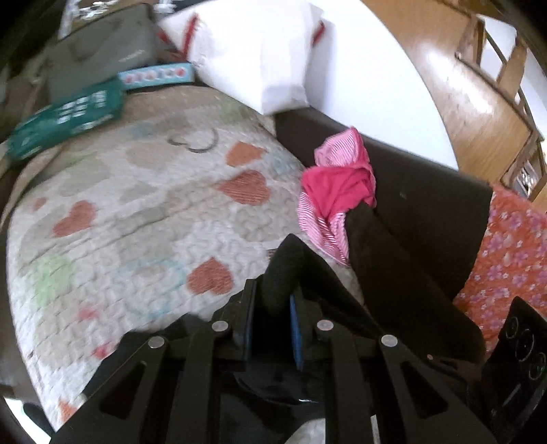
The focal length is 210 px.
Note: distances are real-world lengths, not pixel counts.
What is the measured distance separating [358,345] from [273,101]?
0.527 metres

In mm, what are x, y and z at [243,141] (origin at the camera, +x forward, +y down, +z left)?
(461, -206, 68)

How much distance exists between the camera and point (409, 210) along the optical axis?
347 mm

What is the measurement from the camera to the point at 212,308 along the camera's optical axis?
0.252m

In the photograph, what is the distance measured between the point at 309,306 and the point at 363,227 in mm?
280

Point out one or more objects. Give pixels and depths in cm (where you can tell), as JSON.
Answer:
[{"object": "black pants", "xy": [383, 273], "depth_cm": 30.0}, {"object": "grey box", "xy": [103, 51]}, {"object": "orange flowered cloth", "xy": [506, 256]}, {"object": "dark headboard", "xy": [427, 191], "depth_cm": 31.5}, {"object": "green box", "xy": [65, 120]}]

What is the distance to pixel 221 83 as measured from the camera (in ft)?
1.432

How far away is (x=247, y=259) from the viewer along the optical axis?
0.308 m

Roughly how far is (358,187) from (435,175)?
163 millimetres

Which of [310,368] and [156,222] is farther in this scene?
[156,222]

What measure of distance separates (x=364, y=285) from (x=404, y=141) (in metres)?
0.338

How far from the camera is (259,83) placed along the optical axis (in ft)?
1.328

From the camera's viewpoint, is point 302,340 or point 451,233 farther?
point 451,233

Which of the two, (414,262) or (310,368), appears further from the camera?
(414,262)

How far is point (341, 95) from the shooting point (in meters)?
0.481

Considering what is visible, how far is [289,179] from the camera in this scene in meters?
0.425

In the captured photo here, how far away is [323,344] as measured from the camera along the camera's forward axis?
0.069 m

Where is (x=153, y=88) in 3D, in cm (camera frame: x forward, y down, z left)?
(39.2, -37.0, 31.1)
